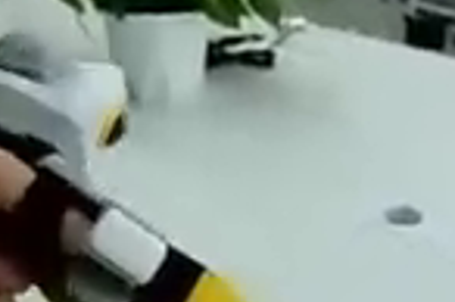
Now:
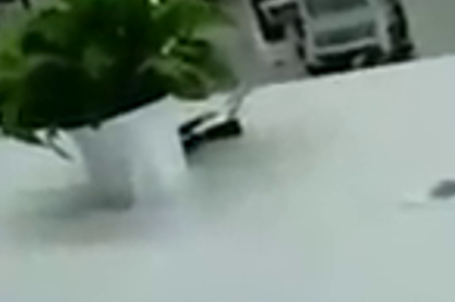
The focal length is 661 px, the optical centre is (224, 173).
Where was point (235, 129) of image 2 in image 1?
[267, 61]
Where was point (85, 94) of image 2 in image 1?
out of view
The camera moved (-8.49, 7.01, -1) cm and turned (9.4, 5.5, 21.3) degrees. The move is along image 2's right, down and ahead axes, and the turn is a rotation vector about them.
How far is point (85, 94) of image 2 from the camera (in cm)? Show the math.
Same point in image 1: out of view, so can't triangulate
Estimated depth ≈ 85.6 cm
